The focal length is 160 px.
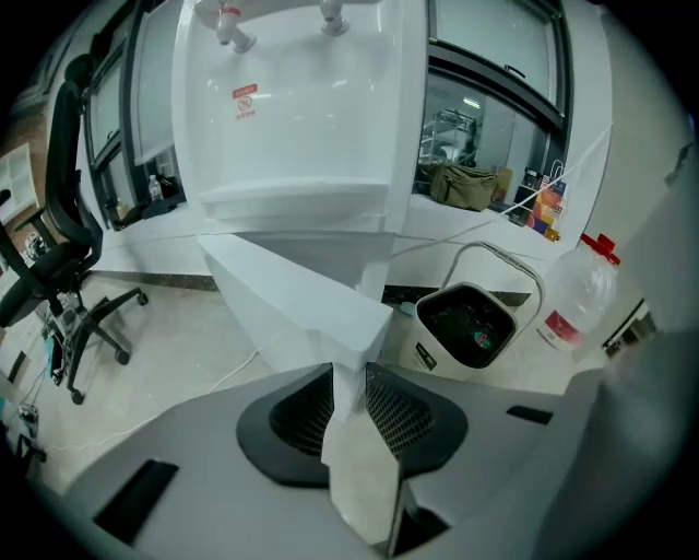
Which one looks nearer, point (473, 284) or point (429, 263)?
point (473, 284)

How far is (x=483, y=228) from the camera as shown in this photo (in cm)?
46.1

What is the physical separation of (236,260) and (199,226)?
127 millimetres

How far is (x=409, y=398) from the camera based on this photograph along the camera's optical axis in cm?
6.2

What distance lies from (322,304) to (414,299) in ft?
1.988

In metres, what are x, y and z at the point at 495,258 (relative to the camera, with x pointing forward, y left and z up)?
(0.519, -0.582, 0.083)

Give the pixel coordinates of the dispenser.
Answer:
[296,111]

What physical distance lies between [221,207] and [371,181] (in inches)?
7.19

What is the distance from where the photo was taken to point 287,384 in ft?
0.237

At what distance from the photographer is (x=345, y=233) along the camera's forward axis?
239 millimetres

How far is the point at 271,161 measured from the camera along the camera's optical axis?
166 mm

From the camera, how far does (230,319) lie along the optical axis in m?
0.553

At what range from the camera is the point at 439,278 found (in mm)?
581

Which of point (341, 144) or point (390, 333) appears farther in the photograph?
point (390, 333)

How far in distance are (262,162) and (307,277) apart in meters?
0.164

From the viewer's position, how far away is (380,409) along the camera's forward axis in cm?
8.5

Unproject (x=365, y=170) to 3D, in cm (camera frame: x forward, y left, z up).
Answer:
(17.3, -2.1, 13.0)

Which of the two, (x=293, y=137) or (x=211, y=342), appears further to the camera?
(x=211, y=342)
